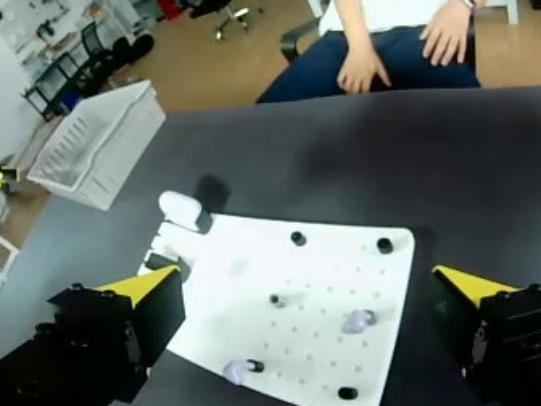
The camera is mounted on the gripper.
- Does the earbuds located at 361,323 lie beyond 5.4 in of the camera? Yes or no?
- Yes.
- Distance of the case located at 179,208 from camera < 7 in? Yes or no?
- No.
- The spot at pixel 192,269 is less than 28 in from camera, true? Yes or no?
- Yes.
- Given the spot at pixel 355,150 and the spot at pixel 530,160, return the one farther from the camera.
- The spot at pixel 355,150.
